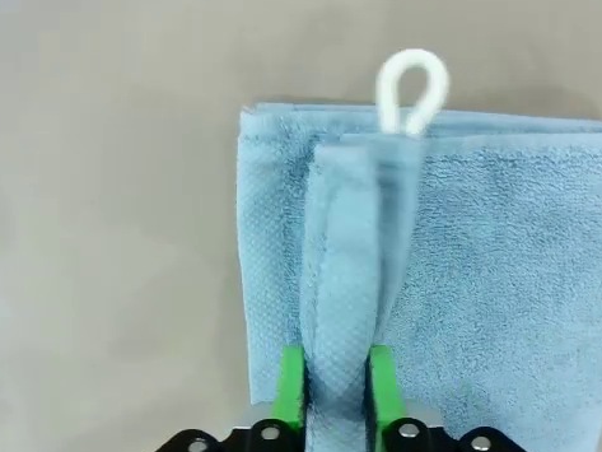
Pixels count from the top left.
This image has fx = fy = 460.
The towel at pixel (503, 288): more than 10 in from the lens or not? nope
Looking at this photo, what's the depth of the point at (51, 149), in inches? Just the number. 7.9
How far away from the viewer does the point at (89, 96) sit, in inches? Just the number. 7.6
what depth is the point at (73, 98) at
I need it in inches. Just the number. 7.6
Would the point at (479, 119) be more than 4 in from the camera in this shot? yep
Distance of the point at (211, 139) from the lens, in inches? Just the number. 7.5
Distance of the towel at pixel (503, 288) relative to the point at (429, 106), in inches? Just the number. 2.9
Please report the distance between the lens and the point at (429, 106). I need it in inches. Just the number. 6.2
